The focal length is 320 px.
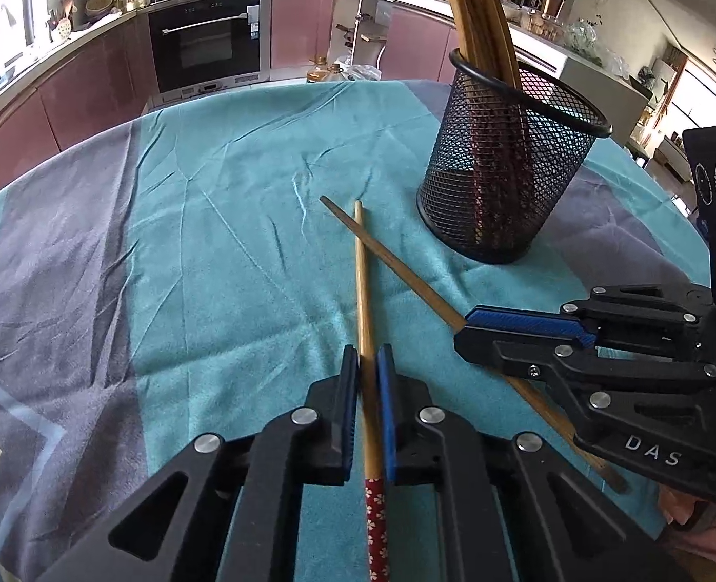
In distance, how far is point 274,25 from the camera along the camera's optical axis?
1457 millimetres

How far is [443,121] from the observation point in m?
0.141

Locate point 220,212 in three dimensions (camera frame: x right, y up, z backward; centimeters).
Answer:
(-7.8, 4.3, -16.2)

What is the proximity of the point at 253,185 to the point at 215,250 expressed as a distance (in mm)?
53

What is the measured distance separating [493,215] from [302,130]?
0.506 feet

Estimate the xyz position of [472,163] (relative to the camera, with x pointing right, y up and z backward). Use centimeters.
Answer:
(5.3, 5.8, -13.1)

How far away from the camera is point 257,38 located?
59.13 inches

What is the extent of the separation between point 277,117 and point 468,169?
16.5cm

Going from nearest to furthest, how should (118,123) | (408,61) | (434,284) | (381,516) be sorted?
(381,516) < (434,284) < (408,61) < (118,123)

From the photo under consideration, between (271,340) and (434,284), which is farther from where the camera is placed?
(434,284)

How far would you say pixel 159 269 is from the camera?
0.137m

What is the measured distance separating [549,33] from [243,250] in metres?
1.014

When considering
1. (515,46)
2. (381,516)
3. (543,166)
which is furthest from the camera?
(515,46)

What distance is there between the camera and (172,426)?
101mm

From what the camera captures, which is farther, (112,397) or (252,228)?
(252,228)

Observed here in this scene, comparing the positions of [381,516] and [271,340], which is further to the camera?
[271,340]

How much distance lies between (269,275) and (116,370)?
0.287 feet

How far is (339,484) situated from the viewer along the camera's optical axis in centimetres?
6.9

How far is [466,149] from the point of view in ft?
0.423

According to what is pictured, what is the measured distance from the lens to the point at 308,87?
0.237 metres

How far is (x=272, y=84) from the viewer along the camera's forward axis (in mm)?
1818

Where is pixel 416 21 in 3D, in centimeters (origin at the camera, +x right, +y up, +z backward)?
(19.8, 92.5, -78.2)

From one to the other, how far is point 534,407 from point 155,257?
0.649ft
